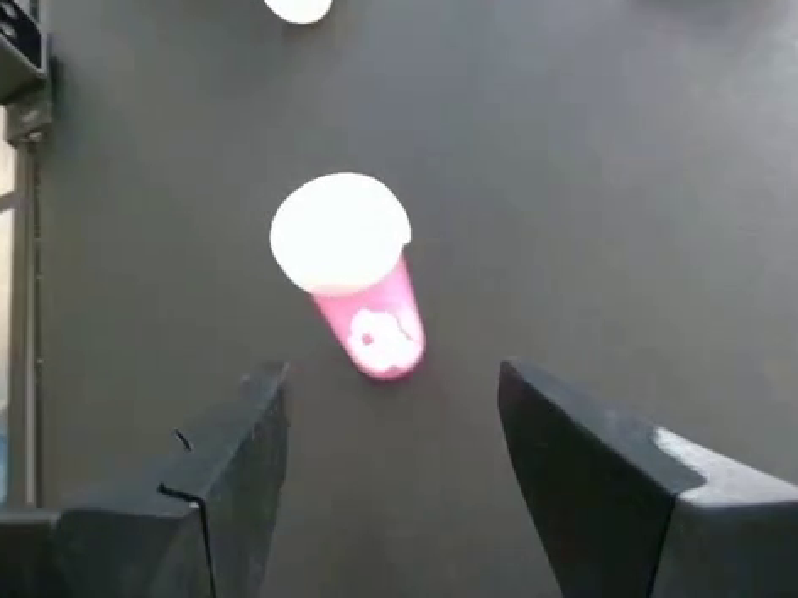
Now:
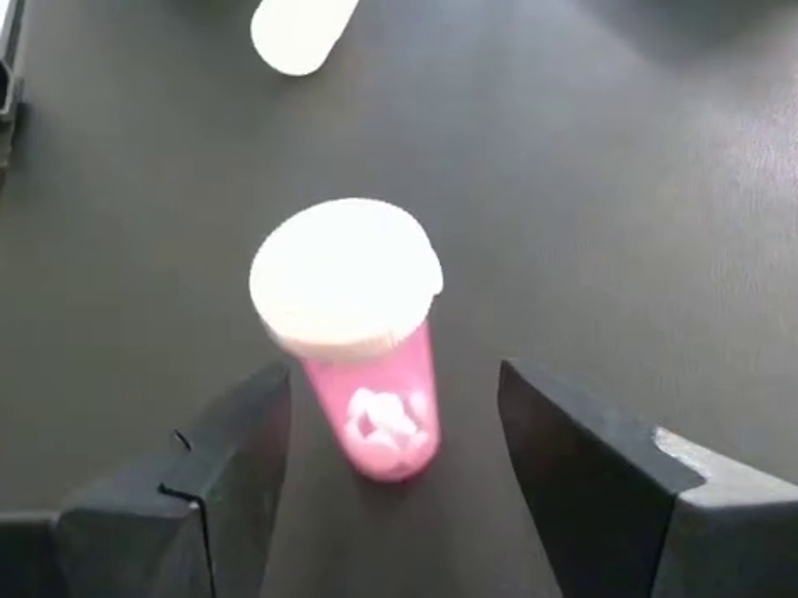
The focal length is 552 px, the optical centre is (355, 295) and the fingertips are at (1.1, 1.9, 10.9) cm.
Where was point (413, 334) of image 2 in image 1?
[396, 269]
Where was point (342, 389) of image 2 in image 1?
[346, 311]
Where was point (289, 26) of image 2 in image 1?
out of view
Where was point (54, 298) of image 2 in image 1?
[111, 242]
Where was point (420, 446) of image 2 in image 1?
[410, 352]
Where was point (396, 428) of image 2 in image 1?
[390, 338]
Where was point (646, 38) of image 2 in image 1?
out of view
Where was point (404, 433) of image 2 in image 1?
[397, 342]
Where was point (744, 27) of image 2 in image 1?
out of view
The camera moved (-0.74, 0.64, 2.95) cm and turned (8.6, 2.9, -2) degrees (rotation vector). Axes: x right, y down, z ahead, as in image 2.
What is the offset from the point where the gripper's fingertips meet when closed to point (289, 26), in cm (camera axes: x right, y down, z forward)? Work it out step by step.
Same point in image 1: out of view, so can't triangulate
Depth ~ 22.7 cm
Right of the camera = (x - centre x) * depth / focal length = (289 - 355) * 22.7 / 552 = -2.7 cm
Down from the camera = (y - centre y) * depth / focal length = (26 - 295) * 22.7 / 552 = -11.1 cm
Offset = (right, down, depth) - fingertips = (-2.7, -11.1, 22.7) - (1.1, 1.9, 10.9) = (-3.8, -13.0, 11.8) cm
Between the fingers? no
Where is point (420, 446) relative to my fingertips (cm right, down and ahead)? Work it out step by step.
Same point in image 1: (410, 352)
Lens distortion: small
Corrected for the turn = (410, 352) rotated by (-8.6, -2.9, 2) degrees = (379, 439)
Shift in x = 379 - 420 = -41 px
Pixels from centre = 379 - 355 = 24 px
Depth = (focal length * move right - pixels from centre * move ahead) / shift = (552 * (-0.74) - 24 * 2.95) / (-41) = (-408.48 - 70.8) / (-41) = -479.28 / (-41) = 11.7 cm
Right of the camera = (x - centre x) * depth / focal length = (420 - 355) * 11.7 / 552 = 1.4 cm
Down from the camera = (y - centre y) * depth / focal length = (446 - 295) * 11.7 / 552 = 3.2 cm
Offset = (right, down, depth) - fingertips = (1.4, 3.2, 11.7) - (1.1, 1.9, 10.9) = (0.3, 1.3, 0.8) cm
Between the fingers? maybe
